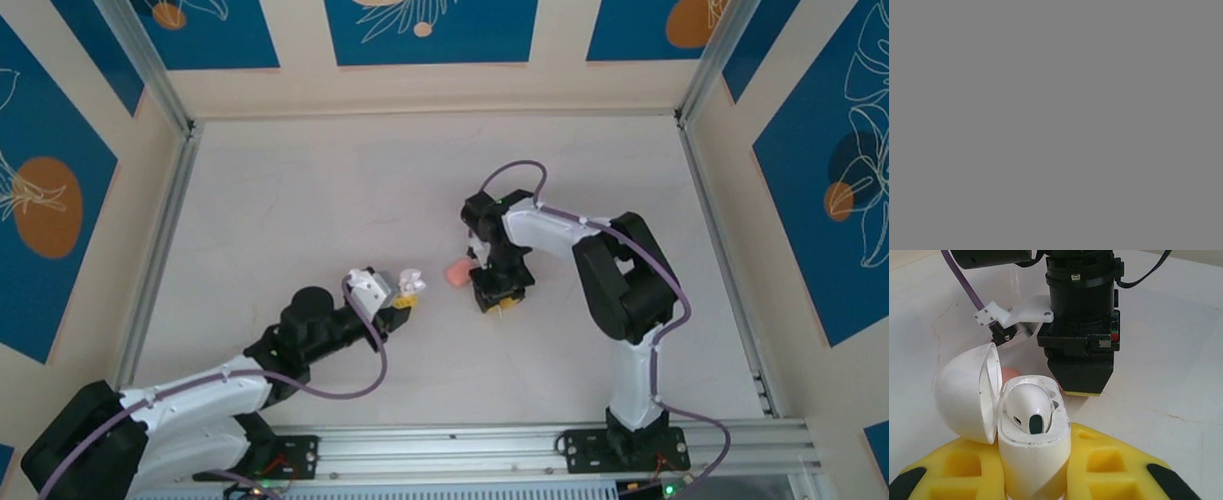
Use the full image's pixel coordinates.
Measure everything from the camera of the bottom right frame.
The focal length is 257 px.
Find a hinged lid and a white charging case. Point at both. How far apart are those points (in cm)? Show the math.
Hinged lid: pixel (967, 392), depth ≈ 6.3 cm
White charging case: pixel (1039, 461), depth ≈ 6.2 cm
Gap across the image ≈ 2.4 cm
Depth gap = 6.3 − 6.2 = 0.1 cm
Straight-line distance = √(gap across the image² + depth gap²) = √(2.4² + 0.1²) = 2.4 cm
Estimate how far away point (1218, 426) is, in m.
0.253
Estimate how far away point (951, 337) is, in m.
0.369
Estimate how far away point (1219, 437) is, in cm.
24.4
